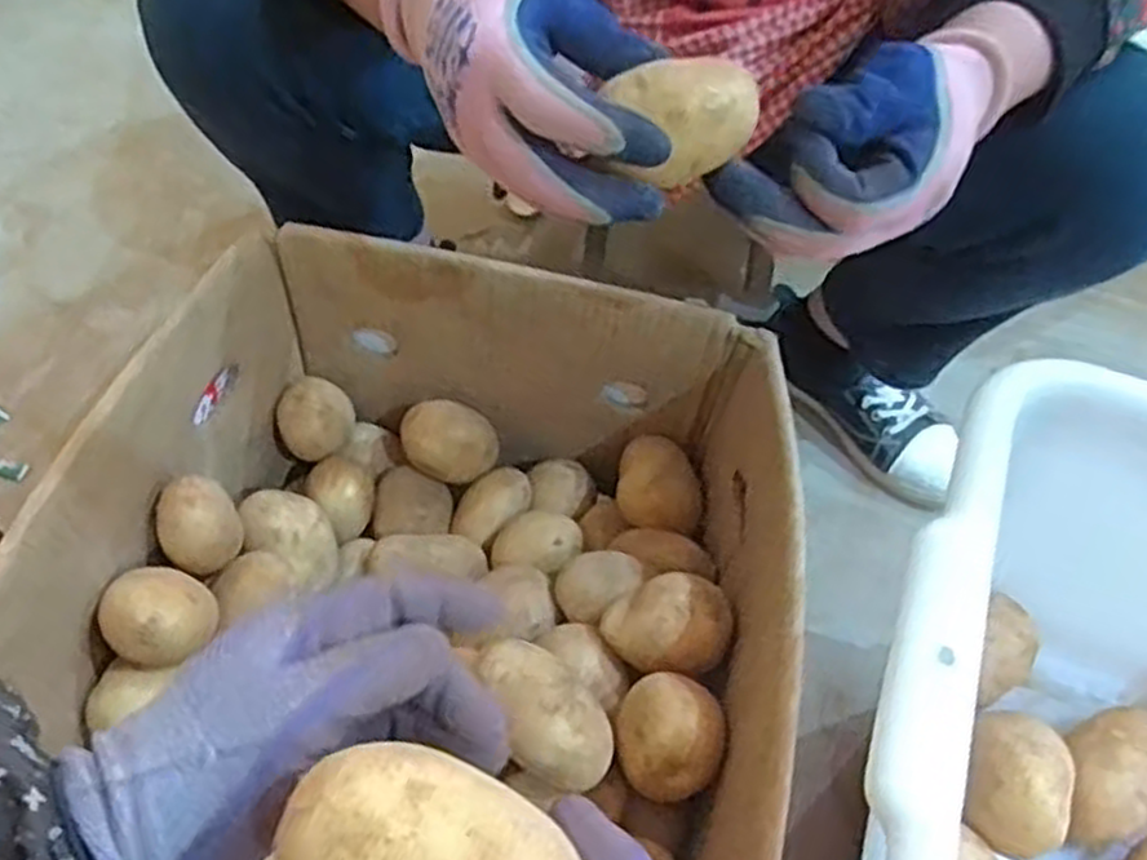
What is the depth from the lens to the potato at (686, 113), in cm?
37.9
